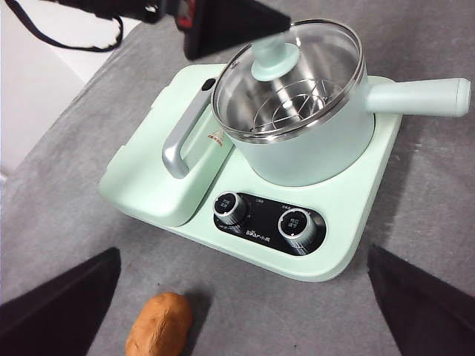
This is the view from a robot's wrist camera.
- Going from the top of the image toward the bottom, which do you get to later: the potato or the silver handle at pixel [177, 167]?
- the potato
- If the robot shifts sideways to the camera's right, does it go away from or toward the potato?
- away from
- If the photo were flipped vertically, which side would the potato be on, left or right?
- left
